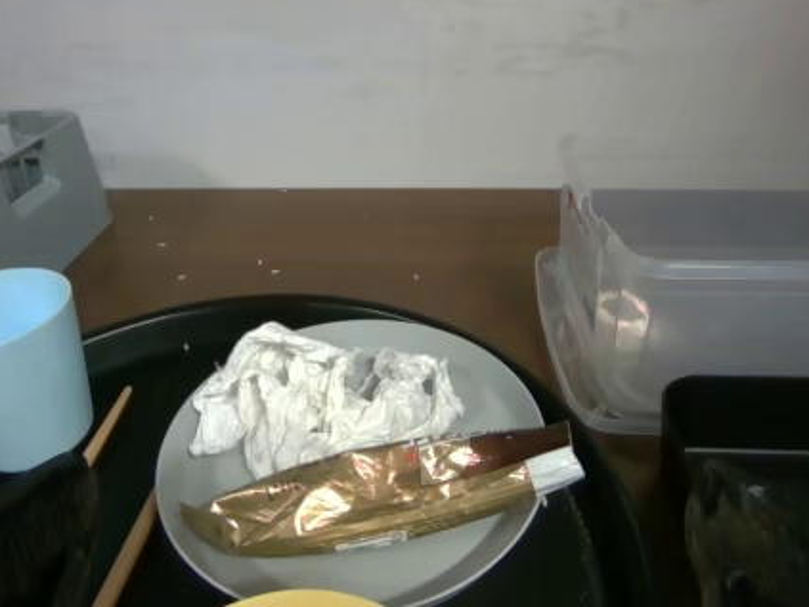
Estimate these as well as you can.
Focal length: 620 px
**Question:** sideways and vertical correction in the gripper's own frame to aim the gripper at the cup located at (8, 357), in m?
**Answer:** left by 0.170, down by 0.082

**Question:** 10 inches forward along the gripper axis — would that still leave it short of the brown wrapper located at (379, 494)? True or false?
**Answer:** False.

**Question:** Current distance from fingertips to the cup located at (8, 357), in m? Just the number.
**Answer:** 0.246

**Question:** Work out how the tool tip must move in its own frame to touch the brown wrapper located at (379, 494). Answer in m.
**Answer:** left by 0.004, down by 0.127, forward by 0.125

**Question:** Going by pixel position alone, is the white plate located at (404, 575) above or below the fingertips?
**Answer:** Below.

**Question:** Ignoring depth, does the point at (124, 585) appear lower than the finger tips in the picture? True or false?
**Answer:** True.

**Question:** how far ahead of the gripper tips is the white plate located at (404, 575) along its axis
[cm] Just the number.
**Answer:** 10.9

